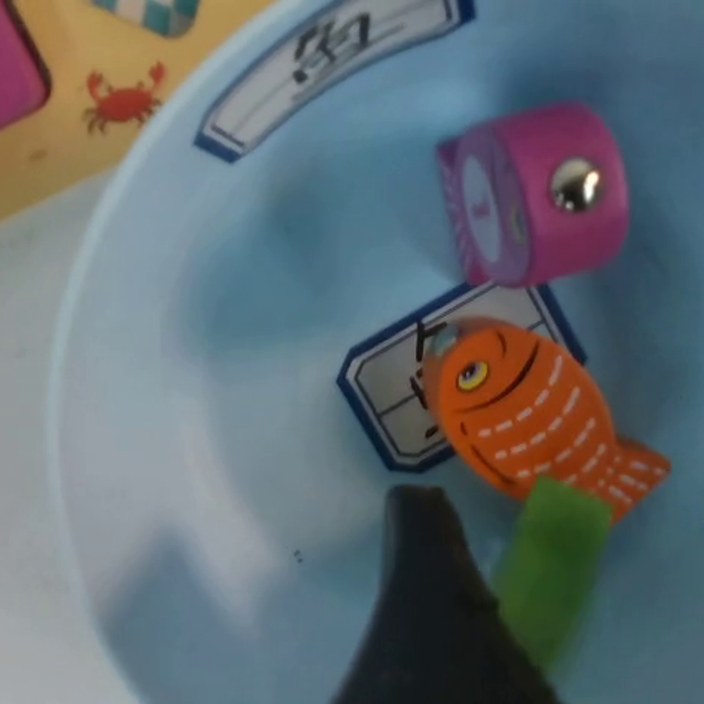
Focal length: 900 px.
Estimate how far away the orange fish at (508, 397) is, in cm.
15.0
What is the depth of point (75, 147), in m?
0.158
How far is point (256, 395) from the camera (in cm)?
16.2
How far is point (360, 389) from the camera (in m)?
0.166
